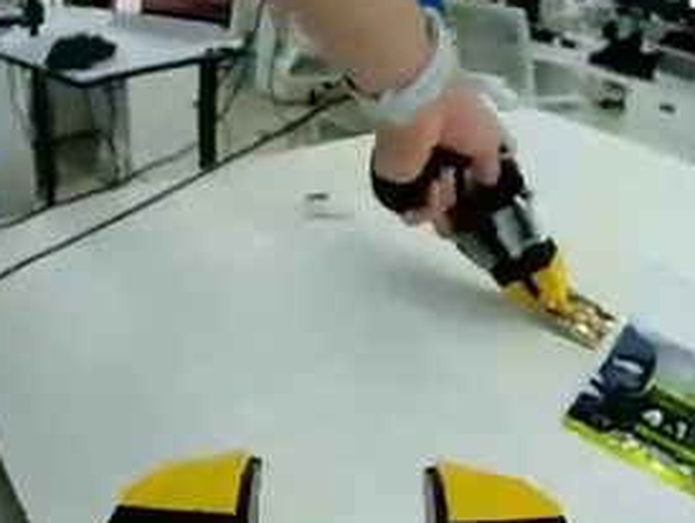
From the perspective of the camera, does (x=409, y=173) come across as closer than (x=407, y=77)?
No

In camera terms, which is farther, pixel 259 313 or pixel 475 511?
pixel 259 313

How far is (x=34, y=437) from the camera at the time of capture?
25.1cm

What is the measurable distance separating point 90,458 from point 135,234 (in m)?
0.260

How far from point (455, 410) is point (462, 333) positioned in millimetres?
81

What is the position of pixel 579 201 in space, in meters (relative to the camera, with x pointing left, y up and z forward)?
(-0.302, 0.073, 0.649)

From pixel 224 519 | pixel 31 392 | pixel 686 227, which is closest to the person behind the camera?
pixel 224 519

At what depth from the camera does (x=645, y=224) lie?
60.7 centimetres

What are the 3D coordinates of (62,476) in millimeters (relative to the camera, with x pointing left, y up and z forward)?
(145, -114, 234)

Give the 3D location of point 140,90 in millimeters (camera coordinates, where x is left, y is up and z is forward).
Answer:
(793, 649, 1877)

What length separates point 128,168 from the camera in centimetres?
199.2

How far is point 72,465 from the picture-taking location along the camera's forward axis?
24.2 centimetres

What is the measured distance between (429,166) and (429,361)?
0.131 metres

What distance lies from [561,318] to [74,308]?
372mm

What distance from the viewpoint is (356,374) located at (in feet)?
1.109

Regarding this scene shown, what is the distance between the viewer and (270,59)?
9.660 ft

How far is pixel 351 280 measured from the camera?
1.432ft

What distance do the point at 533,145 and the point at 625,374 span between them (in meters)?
0.599

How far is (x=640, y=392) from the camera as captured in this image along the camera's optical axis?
1.078ft

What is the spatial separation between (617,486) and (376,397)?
0.515ft

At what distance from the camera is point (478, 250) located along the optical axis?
0.399 metres

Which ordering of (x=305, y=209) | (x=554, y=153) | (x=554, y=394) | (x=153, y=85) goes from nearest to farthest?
(x=554, y=394)
(x=305, y=209)
(x=554, y=153)
(x=153, y=85)

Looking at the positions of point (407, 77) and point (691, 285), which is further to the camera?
point (691, 285)
